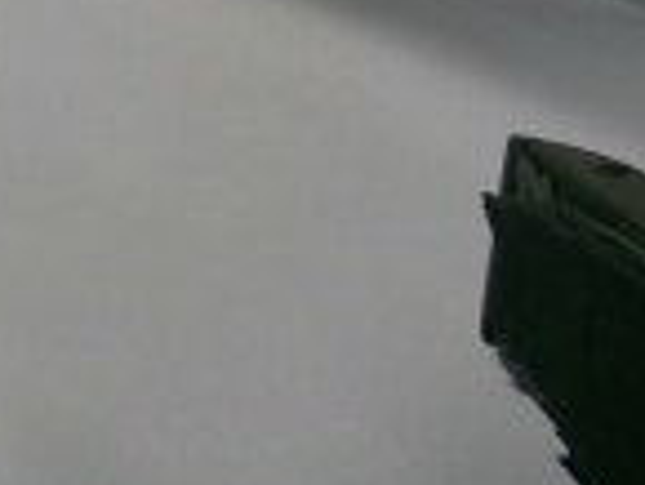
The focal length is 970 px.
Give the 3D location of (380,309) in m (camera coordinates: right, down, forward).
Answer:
(0.011, 0.014, 0.214)

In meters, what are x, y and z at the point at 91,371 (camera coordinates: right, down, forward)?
(-0.048, 0.027, 0.201)

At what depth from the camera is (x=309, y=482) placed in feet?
0.645

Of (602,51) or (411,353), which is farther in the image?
(602,51)

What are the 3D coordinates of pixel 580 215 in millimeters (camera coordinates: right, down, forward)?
(22, -3, 92)

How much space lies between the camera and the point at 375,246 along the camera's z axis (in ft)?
0.724

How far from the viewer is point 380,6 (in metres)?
0.251

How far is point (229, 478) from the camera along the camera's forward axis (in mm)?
195

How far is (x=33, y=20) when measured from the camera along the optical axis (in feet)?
0.790

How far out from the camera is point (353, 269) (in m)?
0.218

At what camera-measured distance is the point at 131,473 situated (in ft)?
0.633

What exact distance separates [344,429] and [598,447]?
0.371 feet

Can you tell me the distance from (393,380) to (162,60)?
0.312 ft

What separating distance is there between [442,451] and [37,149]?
0.363 ft

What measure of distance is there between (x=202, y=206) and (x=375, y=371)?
5.2 cm

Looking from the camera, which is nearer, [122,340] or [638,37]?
[122,340]

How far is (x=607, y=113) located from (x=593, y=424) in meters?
0.161

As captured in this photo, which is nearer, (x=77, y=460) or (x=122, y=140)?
(x=77, y=460)

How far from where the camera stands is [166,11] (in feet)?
0.803

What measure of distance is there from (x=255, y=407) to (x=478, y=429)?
0.043 metres

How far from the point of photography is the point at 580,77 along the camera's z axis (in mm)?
245
